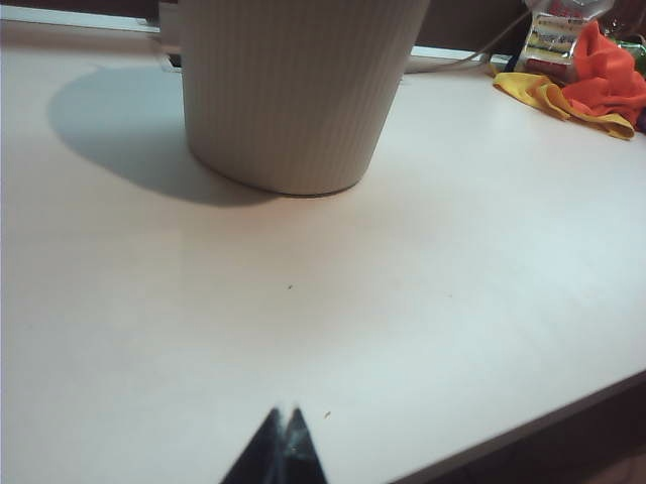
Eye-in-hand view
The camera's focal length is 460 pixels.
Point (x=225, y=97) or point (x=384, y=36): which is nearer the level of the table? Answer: point (x=225, y=97)
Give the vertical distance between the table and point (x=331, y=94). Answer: around 0.103m
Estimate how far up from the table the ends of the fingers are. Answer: around 0.141m
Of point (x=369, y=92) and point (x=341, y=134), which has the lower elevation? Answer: point (x=341, y=134)
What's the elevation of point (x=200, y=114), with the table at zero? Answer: around 0.050m
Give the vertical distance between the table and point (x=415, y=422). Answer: around 0.000m
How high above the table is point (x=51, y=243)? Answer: around 0.000m
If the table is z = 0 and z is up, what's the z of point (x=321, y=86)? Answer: around 0.108m
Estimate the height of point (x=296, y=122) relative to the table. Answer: around 0.075m
